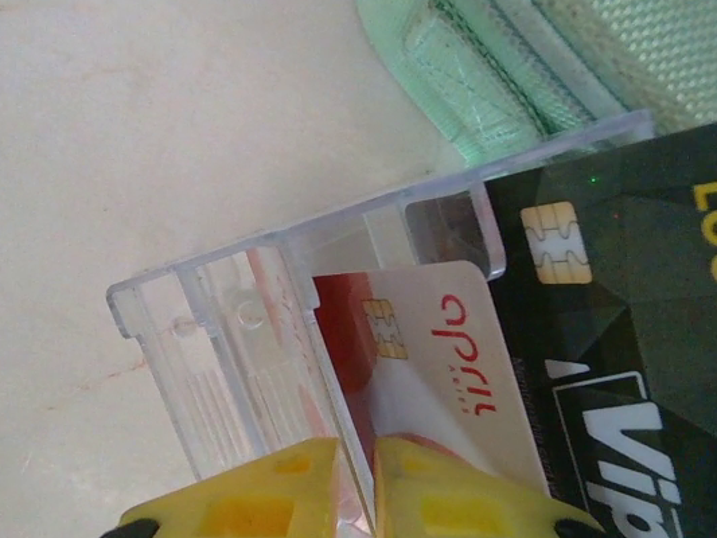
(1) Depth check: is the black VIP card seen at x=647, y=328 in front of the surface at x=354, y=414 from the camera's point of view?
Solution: Yes
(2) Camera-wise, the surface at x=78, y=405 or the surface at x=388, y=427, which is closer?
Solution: The surface at x=388, y=427 is closer.
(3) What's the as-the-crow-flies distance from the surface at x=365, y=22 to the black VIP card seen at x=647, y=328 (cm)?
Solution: Close to 11.8 centimetres.
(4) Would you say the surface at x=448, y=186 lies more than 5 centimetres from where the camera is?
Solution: Yes
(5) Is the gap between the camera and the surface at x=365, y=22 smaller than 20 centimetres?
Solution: Yes
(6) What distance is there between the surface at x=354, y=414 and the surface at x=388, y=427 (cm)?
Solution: My estimate is 1.0 centimetres.
